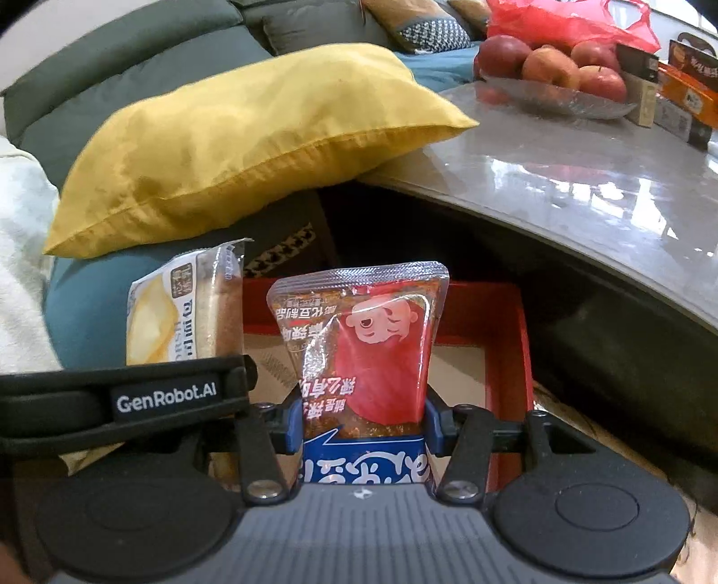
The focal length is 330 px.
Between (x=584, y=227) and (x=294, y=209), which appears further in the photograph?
(x=294, y=209)

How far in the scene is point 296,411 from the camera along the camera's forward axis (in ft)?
0.35

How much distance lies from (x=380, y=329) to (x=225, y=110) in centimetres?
24.5

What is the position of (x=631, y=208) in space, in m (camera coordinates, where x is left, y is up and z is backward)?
(-0.201, 0.077, -0.180)

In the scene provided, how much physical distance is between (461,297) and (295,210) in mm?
210

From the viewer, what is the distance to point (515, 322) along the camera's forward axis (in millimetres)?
224

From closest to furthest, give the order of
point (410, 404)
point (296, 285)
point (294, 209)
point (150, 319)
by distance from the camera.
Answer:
point (410, 404) → point (296, 285) → point (150, 319) → point (294, 209)

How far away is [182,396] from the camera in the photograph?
7.3 centimetres

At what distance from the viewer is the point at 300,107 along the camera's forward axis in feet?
0.66

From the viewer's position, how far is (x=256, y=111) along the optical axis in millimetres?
231

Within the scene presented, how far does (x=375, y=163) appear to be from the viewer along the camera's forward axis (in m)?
0.23

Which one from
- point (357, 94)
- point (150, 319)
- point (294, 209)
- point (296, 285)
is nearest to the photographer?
point (296, 285)

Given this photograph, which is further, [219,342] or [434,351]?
[434,351]

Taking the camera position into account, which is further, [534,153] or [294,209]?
[294,209]

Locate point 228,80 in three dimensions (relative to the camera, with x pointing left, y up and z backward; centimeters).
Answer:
(17.1, 29.1, -32.2)

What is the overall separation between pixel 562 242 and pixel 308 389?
16.0 cm

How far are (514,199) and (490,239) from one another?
3.3 centimetres

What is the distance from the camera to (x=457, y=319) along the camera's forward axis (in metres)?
0.28

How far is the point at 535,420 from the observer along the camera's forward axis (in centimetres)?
8.1

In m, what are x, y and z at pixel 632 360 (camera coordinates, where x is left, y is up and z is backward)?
(-0.196, -0.036, -0.182)

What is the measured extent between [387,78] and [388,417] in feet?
0.70

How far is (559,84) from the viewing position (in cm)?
28.7

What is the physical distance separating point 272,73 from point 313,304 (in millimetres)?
340
